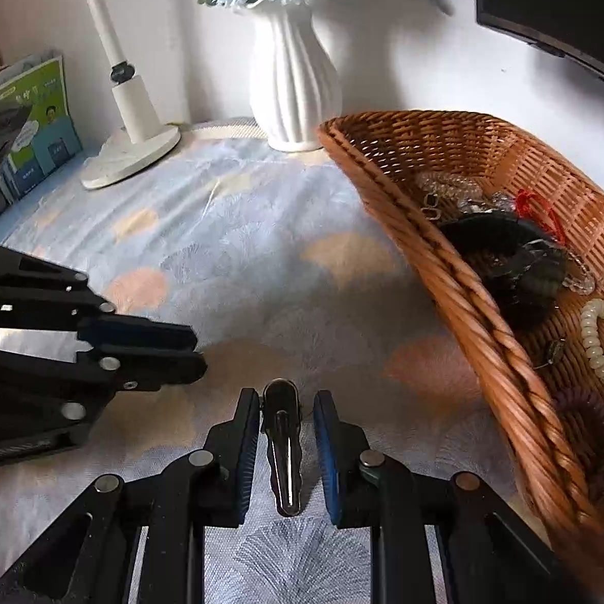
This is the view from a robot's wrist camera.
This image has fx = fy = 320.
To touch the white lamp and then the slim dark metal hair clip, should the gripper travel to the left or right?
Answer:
right
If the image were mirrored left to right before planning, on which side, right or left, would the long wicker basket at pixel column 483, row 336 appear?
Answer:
left
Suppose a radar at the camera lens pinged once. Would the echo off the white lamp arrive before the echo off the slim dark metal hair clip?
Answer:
no
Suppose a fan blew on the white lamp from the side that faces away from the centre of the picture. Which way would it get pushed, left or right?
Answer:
right
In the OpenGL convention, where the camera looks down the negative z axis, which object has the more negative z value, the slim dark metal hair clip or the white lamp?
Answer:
the white lamp
